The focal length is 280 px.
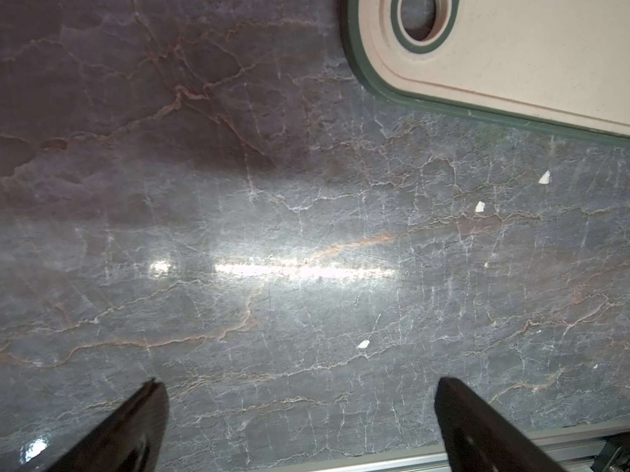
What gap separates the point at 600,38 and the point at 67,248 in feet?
0.98

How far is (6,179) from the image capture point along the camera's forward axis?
0.12m

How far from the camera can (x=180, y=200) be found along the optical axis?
14.1 cm

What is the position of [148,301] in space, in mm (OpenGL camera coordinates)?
(-94, -34, -155)

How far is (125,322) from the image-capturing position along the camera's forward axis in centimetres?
15.6

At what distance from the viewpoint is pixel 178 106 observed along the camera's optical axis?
4.99 inches

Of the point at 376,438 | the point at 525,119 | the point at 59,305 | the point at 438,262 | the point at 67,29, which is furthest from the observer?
the point at 376,438

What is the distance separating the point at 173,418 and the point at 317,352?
0.345 feet

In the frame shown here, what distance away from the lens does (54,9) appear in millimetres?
105

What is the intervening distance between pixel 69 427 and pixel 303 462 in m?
0.17

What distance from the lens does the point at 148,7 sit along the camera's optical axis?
0.11 meters

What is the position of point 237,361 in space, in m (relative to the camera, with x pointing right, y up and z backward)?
(-0.051, -0.077, -0.183)

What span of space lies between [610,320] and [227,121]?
0.36m

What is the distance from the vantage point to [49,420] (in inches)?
6.47

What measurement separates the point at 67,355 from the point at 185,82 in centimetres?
15.5

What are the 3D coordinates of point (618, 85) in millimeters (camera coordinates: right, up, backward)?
(177, 83, -172)

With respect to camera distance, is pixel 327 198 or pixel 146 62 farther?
pixel 327 198

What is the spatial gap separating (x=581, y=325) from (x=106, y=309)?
1.200 feet

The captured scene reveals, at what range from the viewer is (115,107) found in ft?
0.40

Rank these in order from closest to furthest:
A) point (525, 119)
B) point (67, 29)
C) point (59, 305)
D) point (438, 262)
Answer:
point (67, 29) → point (59, 305) → point (525, 119) → point (438, 262)

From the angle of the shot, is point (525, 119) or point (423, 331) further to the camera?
point (423, 331)

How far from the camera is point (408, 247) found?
0.608 ft

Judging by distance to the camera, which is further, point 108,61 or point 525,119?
point 525,119
